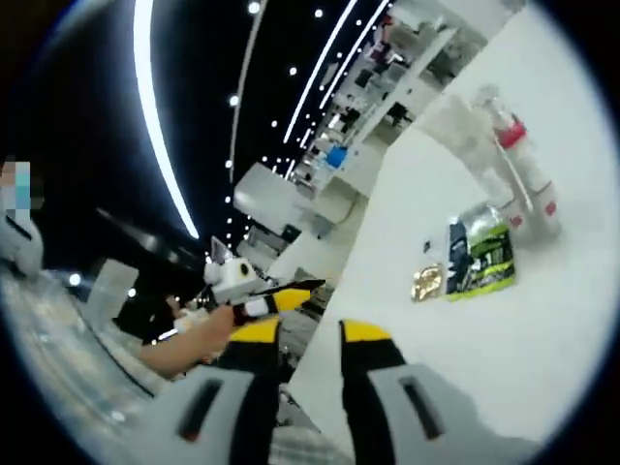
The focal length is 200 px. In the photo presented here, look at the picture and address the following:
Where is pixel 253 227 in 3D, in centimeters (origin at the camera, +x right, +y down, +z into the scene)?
(-157.4, -10.5, 544.2)

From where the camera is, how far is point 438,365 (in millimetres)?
174

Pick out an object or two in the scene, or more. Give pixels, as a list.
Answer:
- clear bottle (455, 121)

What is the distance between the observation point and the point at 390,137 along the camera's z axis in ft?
8.67

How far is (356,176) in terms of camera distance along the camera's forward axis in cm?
286.5

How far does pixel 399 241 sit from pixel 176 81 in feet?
9.01

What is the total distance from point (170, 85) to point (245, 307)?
2.66m

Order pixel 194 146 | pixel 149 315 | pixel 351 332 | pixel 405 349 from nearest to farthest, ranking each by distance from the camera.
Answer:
pixel 351 332 < pixel 405 349 < pixel 194 146 < pixel 149 315

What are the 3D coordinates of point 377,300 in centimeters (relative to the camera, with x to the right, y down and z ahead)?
(14.1, 14.8, 39.6)

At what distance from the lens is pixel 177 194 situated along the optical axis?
2.41 m

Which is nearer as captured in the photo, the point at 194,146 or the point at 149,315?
the point at 194,146

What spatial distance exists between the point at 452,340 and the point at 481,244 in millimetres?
138

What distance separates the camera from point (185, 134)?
2327mm

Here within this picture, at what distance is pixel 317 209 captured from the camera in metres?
3.89

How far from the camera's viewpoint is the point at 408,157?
663mm

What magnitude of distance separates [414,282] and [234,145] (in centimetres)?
399.3

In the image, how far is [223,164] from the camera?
382.4cm

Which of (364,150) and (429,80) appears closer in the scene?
(429,80)
